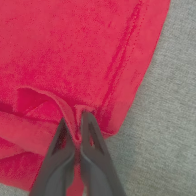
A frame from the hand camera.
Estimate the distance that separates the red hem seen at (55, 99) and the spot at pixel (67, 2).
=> Around 6.4 centimetres.
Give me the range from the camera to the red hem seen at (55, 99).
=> Around 11.8 centimetres.
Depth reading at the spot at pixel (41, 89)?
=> Around 13.0 centimetres.
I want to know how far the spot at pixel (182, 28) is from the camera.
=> Around 13.3 centimetres.
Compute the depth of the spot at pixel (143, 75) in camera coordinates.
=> Around 12.8 centimetres.
